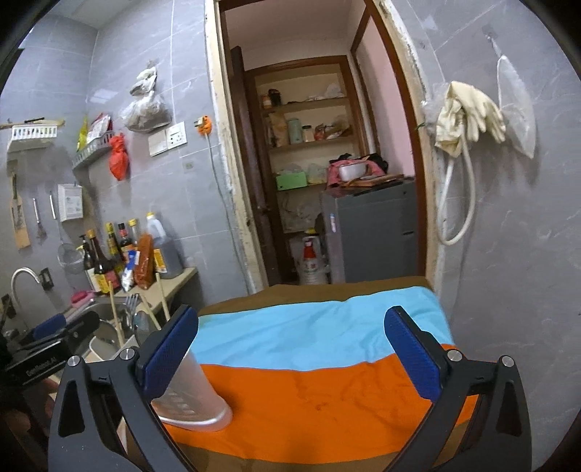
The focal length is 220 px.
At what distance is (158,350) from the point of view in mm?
69

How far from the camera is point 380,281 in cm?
46.0

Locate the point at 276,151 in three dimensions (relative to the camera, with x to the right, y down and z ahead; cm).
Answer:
(-10.6, -83.8, 193.0)

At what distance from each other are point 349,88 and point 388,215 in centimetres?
135.1

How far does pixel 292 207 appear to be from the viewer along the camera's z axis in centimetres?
200.1

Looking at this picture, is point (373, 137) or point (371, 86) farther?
point (373, 137)

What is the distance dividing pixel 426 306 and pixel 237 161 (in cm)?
70.4

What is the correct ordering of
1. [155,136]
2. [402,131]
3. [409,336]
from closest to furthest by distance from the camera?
[409,336]
[155,136]
[402,131]

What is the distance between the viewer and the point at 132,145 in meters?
0.693

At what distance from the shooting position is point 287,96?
1794 mm

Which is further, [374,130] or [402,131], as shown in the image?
[374,130]

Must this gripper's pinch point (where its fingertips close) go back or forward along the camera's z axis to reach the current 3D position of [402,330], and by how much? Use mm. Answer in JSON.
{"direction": "back", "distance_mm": 41}

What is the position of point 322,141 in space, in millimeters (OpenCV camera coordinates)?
(309, -914, 1857)

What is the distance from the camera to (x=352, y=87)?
5.248 ft

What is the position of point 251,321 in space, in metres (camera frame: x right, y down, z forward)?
(-0.070, 0.152, 0.408)

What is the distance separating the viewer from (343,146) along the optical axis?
73.15 inches

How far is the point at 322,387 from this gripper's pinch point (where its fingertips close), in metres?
0.216

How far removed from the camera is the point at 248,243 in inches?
31.53

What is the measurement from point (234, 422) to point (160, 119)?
2.914ft

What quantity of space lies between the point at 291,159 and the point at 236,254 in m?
1.440

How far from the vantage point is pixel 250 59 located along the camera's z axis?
62.16 inches

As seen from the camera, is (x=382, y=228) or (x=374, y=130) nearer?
(x=382, y=228)

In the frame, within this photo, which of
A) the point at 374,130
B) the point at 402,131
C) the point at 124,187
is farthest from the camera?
the point at 374,130

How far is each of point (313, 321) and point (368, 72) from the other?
5.963 ft

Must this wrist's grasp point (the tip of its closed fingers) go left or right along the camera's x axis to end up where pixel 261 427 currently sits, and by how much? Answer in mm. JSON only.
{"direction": "left", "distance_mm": 34}

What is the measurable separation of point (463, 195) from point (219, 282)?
1019mm

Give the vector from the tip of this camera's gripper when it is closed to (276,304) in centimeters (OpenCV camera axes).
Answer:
(-2.5, 9.0, 31.3)
